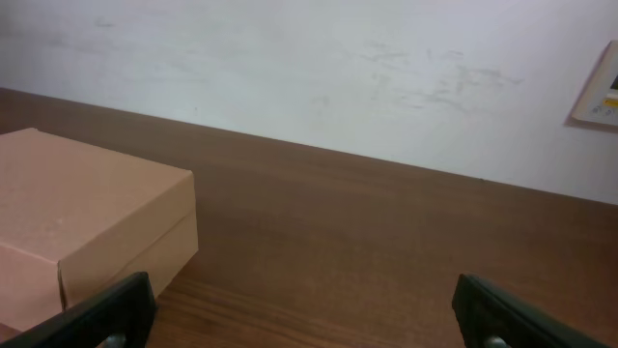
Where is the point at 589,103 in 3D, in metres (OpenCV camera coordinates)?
(0.459, -0.112, 0.503)

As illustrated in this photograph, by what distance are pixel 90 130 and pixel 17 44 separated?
31.0 cm

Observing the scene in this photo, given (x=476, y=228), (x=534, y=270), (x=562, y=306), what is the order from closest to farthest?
(x=562, y=306) → (x=534, y=270) → (x=476, y=228)

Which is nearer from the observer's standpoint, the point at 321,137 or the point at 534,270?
the point at 534,270

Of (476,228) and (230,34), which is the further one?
(230,34)

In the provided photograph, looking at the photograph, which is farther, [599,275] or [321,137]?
[321,137]

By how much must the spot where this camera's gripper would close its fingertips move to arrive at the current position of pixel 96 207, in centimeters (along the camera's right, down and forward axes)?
(-15.4, -1.0, 13.4)

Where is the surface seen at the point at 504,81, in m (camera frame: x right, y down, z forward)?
(0.332, -0.152, 0.519)

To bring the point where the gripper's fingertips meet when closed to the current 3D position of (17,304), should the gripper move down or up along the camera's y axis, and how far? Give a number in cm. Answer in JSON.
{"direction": "down", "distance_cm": 5.6}

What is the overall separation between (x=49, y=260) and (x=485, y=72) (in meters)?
0.603

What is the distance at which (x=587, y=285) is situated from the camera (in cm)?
36.9

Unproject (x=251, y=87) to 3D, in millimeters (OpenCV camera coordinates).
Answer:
(-106, -166, 610)

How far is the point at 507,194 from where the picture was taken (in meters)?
0.553

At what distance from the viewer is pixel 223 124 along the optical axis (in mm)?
657

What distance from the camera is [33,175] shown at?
253 millimetres

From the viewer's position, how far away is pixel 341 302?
11.98 inches

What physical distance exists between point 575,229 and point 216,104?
0.659 m

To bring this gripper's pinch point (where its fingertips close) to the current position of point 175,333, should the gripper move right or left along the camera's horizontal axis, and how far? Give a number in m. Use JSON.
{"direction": "left", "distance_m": 0.108}

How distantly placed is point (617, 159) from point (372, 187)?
435 mm

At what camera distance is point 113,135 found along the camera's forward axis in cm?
56.6

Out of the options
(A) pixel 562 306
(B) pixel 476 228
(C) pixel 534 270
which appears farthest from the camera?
(B) pixel 476 228

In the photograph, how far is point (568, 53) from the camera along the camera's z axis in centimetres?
48.5

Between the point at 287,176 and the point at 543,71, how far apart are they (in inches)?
17.65

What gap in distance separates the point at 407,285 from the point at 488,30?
420 millimetres

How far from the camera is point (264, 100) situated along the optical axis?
0.617 meters

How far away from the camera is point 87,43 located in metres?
0.635

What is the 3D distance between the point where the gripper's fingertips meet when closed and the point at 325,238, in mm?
295
